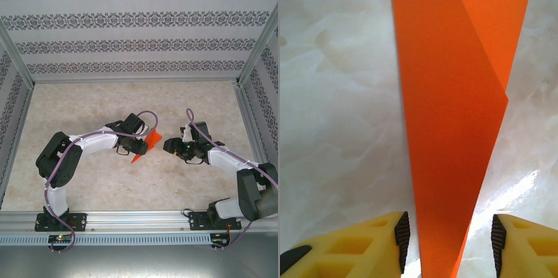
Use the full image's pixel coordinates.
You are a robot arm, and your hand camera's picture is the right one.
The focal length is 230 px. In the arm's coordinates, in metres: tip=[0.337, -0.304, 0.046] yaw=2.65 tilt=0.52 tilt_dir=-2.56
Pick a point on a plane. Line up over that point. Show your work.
Plane: at (450, 133)
Spot straight below the gripper: (436, 204)
Error right in the image ≈ 0.007 m
Error up in the image ≈ 0.038 m
Image right, in the arm's axes = (cos(yaw), sin(yaw)) = (cos(2.65), sin(2.65)) = (-0.882, 0.472)
Image up, in the arm's axes = (-sin(yaw), cos(yaw)) = (-0.472, -0.882)
Move = error right × image right + error up × image up = 0.007 × (-0.882, 0.472) + 0.038 × (-0.472, -0.882) = (-0.024, -0.030) m
New position = tip + move = (0.337, -0.304) + (-0.024, -0.030) = (0.313, -0.334) m
Distance to move = √((-0.024)² + (-0.030)²) = 0.038 m
Lined up already (within 0.02 m)? 0.038 ≥ 0.02, so no
